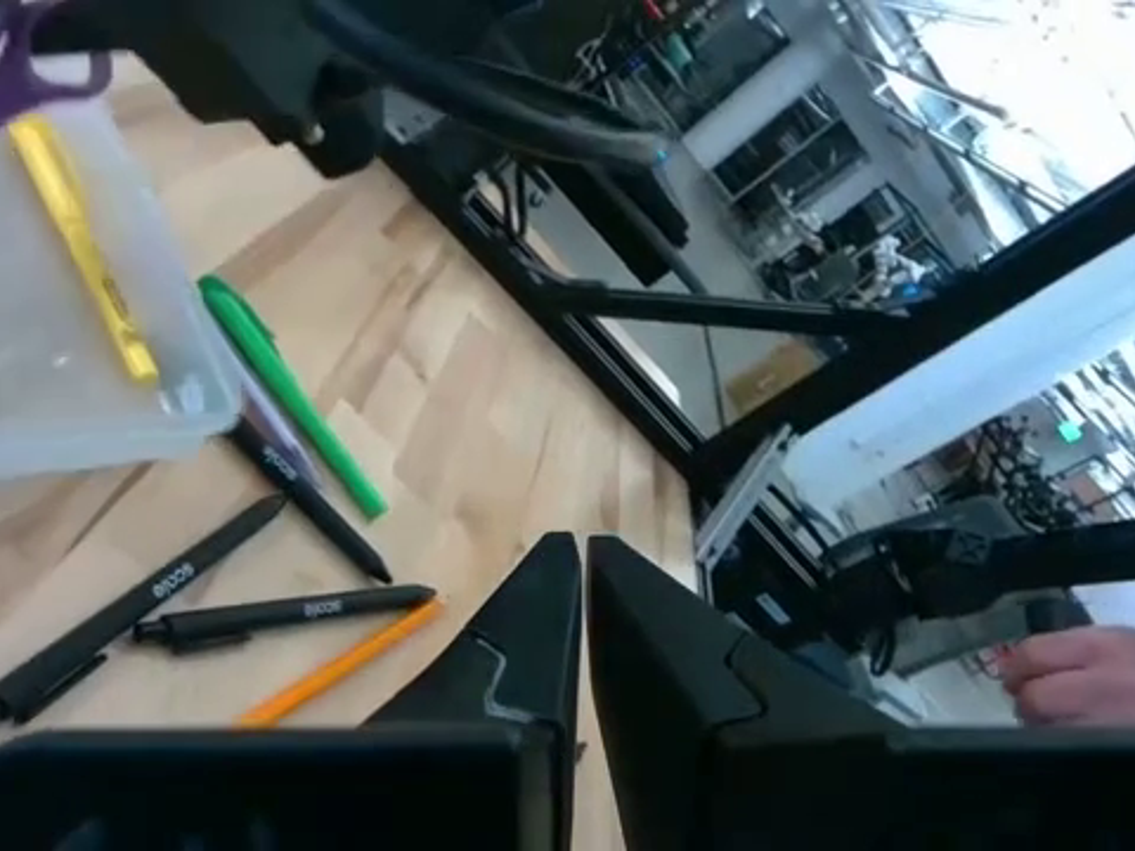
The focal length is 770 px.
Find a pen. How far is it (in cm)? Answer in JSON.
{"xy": [72, 658], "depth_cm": 22.4}
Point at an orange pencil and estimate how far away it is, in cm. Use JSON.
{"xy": [325, 677], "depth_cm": 28.7}
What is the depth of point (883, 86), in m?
4.325
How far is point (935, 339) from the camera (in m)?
0.632
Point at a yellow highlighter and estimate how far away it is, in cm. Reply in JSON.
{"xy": [36, 140], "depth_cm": 32.3}
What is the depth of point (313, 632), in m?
0.301
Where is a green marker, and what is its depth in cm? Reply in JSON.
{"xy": [251, 339], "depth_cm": 36.3}
